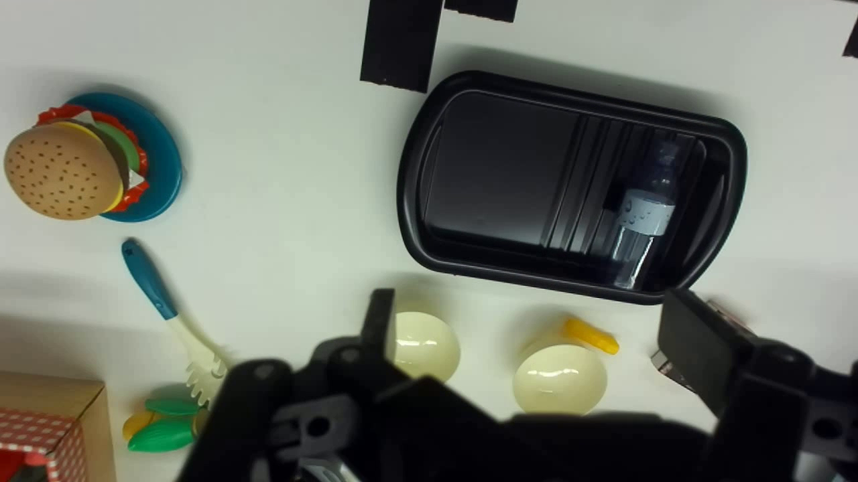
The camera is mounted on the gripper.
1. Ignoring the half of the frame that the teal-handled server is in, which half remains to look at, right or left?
right
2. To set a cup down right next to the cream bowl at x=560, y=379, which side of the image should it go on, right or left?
right
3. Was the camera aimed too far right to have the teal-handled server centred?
yes
